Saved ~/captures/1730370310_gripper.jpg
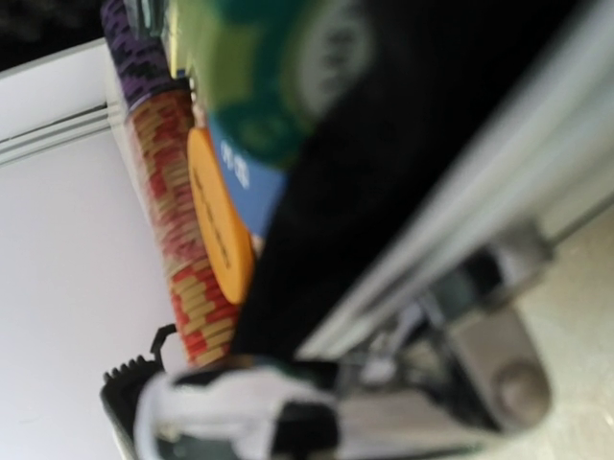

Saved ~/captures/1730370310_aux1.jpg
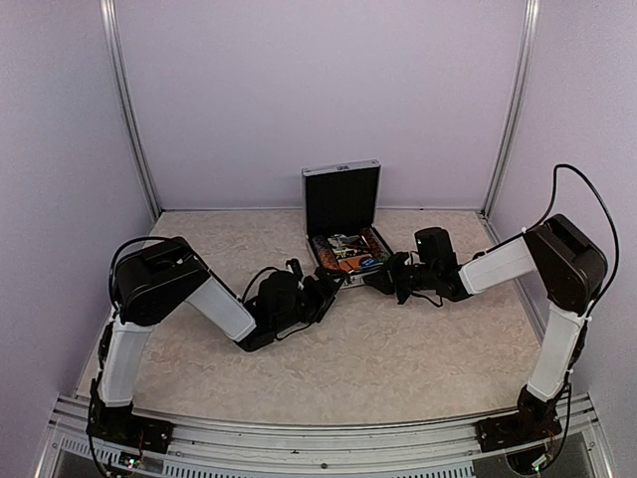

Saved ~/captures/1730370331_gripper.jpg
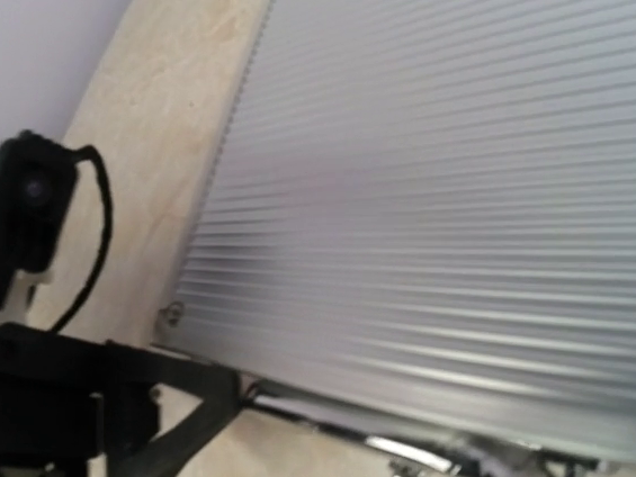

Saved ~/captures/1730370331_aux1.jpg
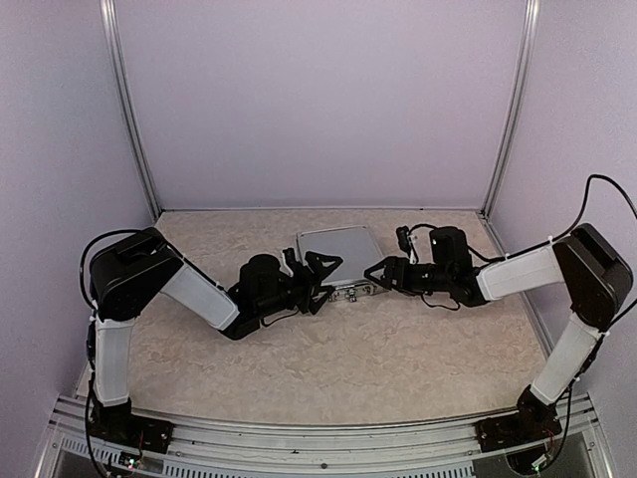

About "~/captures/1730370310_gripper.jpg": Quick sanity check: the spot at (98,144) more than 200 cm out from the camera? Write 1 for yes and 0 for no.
0
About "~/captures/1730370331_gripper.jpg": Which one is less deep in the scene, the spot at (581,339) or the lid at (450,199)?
the spot at (581,339)
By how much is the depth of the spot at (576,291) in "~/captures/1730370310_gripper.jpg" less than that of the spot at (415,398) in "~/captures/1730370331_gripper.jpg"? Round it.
3 cm
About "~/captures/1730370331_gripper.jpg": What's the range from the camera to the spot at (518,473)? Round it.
approx. 12 cm
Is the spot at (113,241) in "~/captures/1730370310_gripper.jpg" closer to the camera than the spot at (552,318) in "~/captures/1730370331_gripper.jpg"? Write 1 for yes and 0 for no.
0
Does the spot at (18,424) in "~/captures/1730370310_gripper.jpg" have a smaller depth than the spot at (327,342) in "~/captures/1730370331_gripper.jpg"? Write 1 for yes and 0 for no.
0
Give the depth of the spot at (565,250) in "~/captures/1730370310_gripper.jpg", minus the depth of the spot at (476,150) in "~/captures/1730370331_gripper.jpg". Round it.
-5 cm
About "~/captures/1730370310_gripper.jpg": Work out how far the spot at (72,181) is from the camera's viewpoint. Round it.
approx. 75 cm
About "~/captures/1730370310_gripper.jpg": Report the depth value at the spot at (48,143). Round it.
approx. 73 cm
